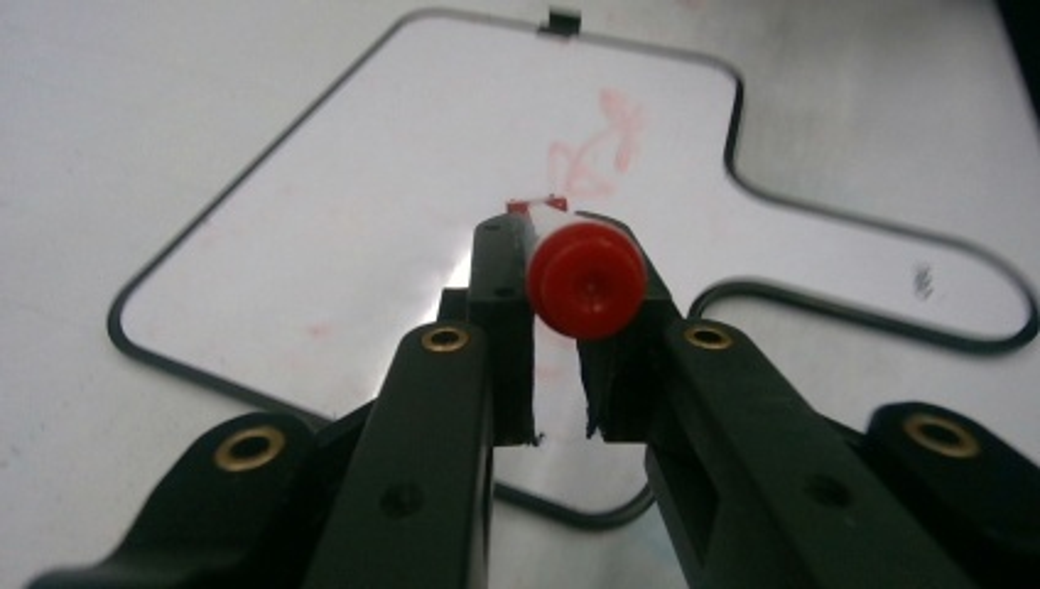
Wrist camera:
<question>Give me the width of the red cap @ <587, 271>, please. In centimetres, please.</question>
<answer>Somewhere near 1.7cm.</answer>
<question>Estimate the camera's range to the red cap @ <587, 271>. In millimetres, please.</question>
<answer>73mm or so.</answer>
